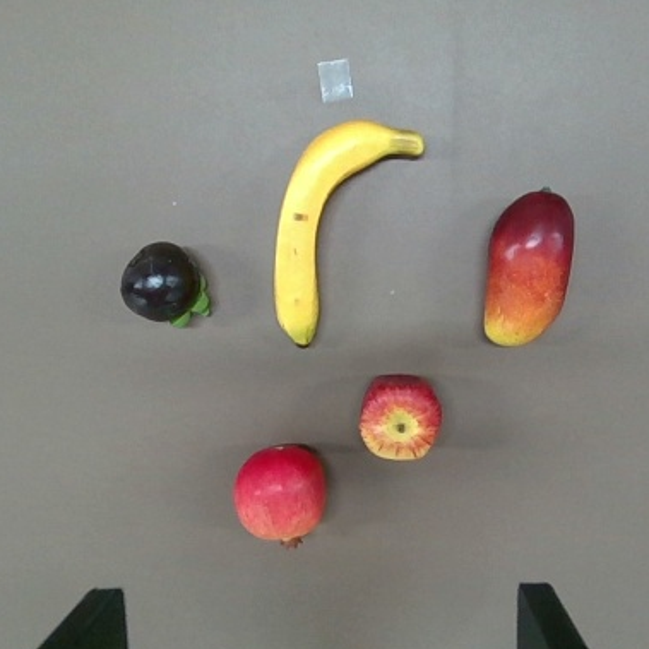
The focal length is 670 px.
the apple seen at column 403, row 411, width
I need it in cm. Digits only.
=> 6.3
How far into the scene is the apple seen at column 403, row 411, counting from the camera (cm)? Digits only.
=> 51.5
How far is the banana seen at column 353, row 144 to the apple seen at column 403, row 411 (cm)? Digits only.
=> 20.7
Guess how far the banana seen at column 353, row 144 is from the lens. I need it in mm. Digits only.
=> 499
